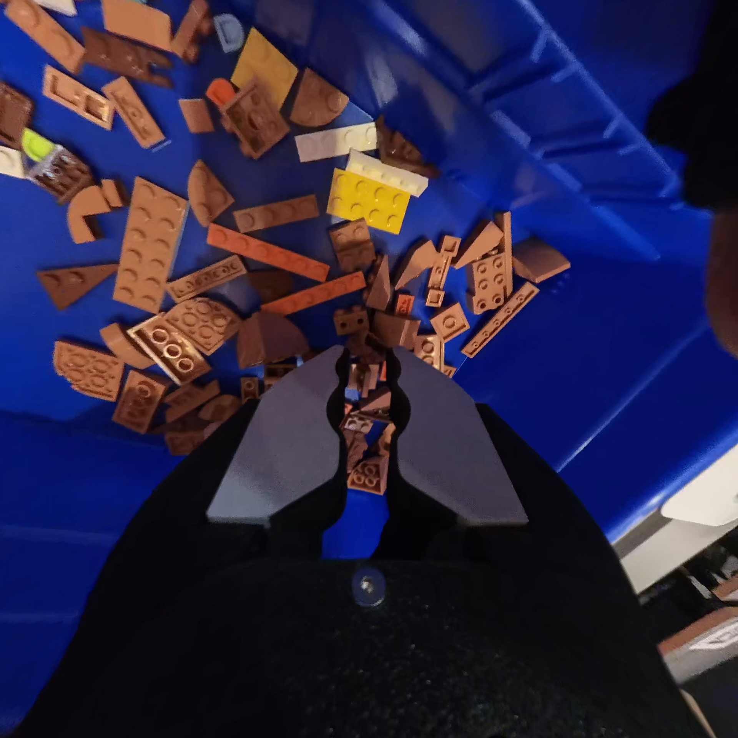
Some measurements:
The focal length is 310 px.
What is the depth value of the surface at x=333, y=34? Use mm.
83mm

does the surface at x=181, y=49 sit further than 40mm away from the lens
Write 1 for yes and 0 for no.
1

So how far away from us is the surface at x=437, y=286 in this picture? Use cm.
15.5cm

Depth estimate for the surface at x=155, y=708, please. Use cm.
3.8cm

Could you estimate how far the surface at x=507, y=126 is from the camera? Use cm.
8.5cm

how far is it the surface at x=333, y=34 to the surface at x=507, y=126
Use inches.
2.1in

